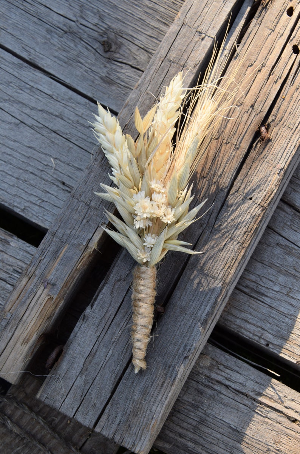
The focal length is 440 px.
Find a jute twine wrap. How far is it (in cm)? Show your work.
Position in the image: (142, 312)
Opposite edges: (136, 373), (144, 265)
Size in pixels = √((144 − 136)² + (373 − 265)²) = 108 px
True size ≈ 5.4 cm
Depth = focal length × true size / size in pixels = 440 × 5.4 / 108 = 22.0 cm
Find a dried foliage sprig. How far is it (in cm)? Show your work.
Position in the image: (158, 179)
Opposite edges: (136, 372), (222, 45)
Size in pixels = √((222 − 136)² + (372 − 45)²) = 338 px
True size ≈ 16.7 cm
Depth = focal length × true size / size in pixels = 440 × 16.7 / 338 = 21.7 cm
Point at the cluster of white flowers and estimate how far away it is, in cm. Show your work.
Position in the image: (150, 213)
Opposite edges: (143, 261), (156, 181)
Size in pixels = √((156 − 143)² + (261 − 181)²) = 81 px
True size ≈ 3.9 cm
Depth = focal length × true size / size in pixels = 440 × 3.9 / 81 = 21.2 cm
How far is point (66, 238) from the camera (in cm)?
23.2
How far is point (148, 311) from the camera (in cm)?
21.7
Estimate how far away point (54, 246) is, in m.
0.232
